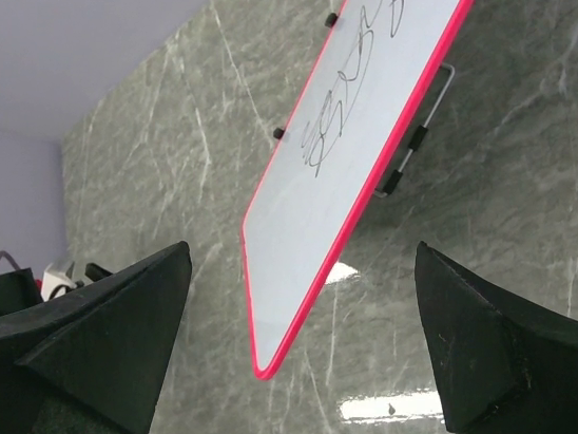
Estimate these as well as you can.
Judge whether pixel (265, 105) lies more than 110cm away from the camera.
no
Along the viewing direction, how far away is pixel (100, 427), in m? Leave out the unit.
0.093
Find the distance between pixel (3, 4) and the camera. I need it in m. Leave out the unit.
0.624
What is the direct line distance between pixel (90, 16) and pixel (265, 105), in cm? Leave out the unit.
34.6
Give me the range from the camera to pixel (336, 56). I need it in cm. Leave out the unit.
40.4
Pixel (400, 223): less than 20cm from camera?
no
